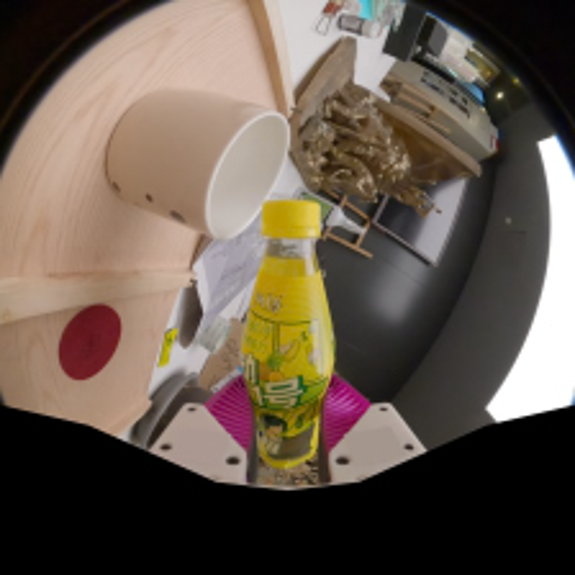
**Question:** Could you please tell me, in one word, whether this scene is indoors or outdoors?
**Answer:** Indoors

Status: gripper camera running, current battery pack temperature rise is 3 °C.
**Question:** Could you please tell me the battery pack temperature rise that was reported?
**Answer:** 3 °C

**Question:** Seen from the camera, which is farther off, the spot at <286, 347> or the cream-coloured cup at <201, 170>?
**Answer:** the spot at <286, 347>

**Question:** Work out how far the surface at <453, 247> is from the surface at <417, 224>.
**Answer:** 0.65 m

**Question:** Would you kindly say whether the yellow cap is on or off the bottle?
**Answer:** The yellow cap is on the bottle.

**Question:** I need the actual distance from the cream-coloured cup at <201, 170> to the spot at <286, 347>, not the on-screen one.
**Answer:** 0.09 m

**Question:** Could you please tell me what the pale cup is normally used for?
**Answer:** Holding drinks

